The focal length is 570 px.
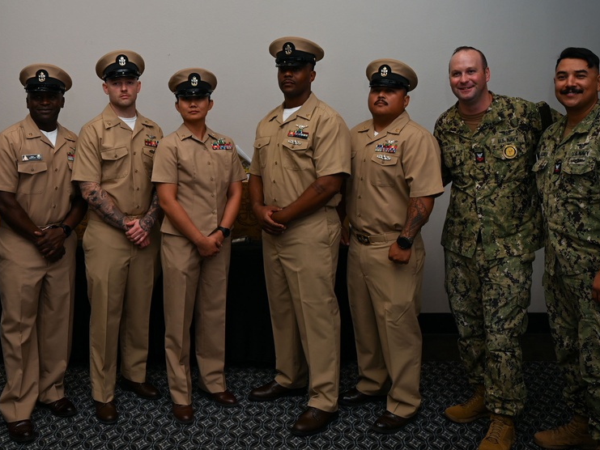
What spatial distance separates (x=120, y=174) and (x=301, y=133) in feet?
3.10

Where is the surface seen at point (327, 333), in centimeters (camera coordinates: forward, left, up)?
(289, -14, -55)

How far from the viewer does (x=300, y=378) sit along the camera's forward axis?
10.4 feet

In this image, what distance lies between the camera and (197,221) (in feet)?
9.42

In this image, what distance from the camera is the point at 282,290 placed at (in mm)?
3008

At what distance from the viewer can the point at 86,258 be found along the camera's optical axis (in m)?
2.85

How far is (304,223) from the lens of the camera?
2841mm

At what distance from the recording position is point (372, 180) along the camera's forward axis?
282 cm

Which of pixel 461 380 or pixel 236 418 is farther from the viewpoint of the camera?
pixel 461 380

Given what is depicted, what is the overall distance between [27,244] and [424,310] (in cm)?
290

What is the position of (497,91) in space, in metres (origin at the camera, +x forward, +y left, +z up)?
(4.28, -1.46, 0.99)

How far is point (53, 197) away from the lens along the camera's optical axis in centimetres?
274

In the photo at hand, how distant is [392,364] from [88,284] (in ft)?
5.24

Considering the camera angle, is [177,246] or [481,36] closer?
[177,246]

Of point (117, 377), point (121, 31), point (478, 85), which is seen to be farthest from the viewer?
point (121, 31)

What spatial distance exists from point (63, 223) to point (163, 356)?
3.92ft

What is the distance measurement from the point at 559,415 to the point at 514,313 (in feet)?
2.42

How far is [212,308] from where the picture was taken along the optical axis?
118 inches

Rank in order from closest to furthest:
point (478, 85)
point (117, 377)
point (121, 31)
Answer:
point (478, 85) < point (117, 377) < point (121, 31)

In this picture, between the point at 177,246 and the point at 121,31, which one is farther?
the point at 121,31

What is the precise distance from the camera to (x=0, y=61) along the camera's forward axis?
422 cm

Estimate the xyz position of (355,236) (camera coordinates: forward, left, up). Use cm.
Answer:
(296, -28, -6)

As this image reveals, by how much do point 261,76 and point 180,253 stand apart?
195 cm
